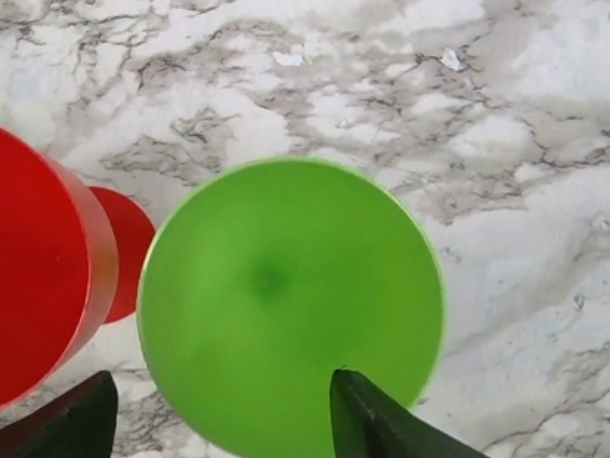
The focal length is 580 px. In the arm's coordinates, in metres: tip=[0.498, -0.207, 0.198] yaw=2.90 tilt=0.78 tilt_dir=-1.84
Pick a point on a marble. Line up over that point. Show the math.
Marble: at (528, 92)
Where the gripper would land: (224, 364)
Error right in the picture ≈ 0.162 m
Error up in the picture ≈ 0.120 m
Picture right, in the arm's axes = (cos(yaw), sin(yaw)) = (cos(2.90), sin(2.90)) = (-0.971, 0.239)
Picture up, in the arm's axes = (-sin(yaw), cos(yaw)) = (-0.239, -0.971)
Move = error right × picture right + error up × picture up = 0.162 × (-0.971, 0.239) + 0.120 × (-0.239, -0.971) = (-0.186, -0.078) m
Goal = tip + move = (0.498, -0.207) + (-0.186, -0.078) = (0.312, -0.285) m
Distance to move = √((-0.186)² + (-0.078)²) = 0.202 m
Lined up before the move (within 0.02 m)? 0.202 ≥ 0.02, so no
